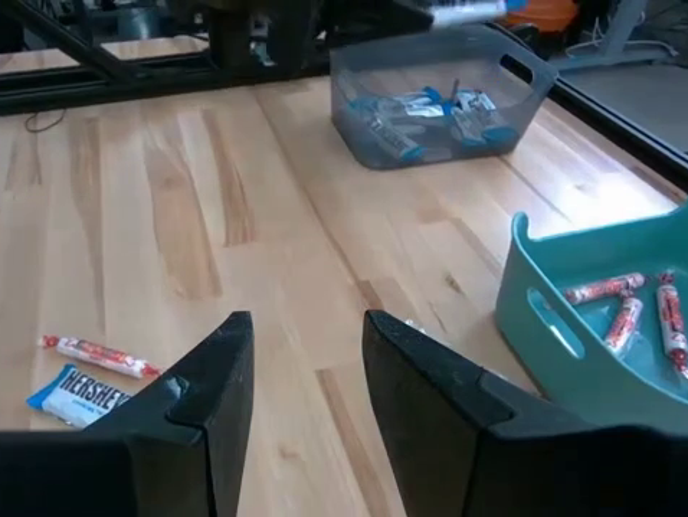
how much further does the gripper need to advance to be level with the teal tray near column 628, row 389
A) 9.2 cm
B) 20.1 cm
Answer: A)
For alignment with the teal tray, how should the TCP move across and up or down in its own frame?
A) left: 15.9 cm, up: 8.4 cm
B) left: 15.9 cm, down: 8.4 cm
C) right: 15.9 cm, up: 8.4 cm
D) right: 15.9 cm, down: 8.4 cm
Answer: D)
